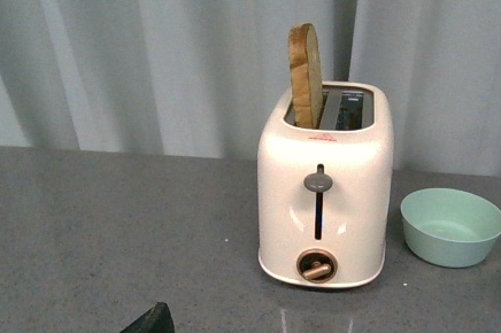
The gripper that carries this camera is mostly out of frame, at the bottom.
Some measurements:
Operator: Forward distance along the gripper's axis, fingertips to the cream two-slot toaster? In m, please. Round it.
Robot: 0.28 metres
